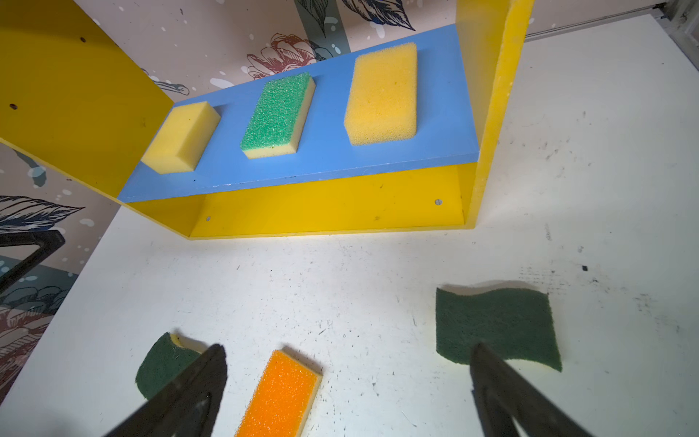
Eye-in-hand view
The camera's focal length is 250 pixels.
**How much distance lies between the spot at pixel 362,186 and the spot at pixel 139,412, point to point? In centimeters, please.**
Estimated: 35.8 centimeters.

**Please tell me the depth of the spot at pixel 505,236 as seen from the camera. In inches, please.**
About 12.3 inches from the camera.

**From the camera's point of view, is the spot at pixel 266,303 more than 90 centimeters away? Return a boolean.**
false

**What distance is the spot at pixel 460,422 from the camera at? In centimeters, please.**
Roughly 24.5 centimeters.

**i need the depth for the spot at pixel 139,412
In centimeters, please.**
Somewhere near 6.3 centimeters.

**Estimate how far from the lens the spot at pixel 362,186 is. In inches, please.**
Its depth is about 15.8 inches.

